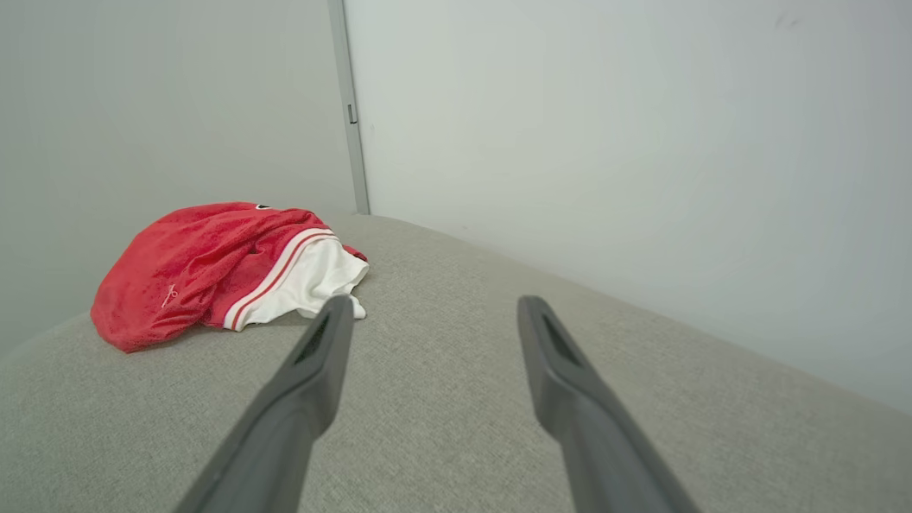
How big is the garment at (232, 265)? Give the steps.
Physical size ≈ 24.9 cm
Endpoints: (96, 292), (341, 244)
Apparent size = sqrt((341 - 96)^2 + (292 - 244)^2) = 250 px
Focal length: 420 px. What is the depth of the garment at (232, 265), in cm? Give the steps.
Distance from the camera = focal length * physical size / apparent size = 420 * 24.9 / 250 = 41.8 cm
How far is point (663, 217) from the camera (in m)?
0.507
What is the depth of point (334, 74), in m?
0.776
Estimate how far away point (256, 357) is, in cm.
34.5
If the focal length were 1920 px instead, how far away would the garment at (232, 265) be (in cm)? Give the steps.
Distance from the camera = focal length * physical size / apparent size = 1920 * 24.9 / 250 = 191.2 cm
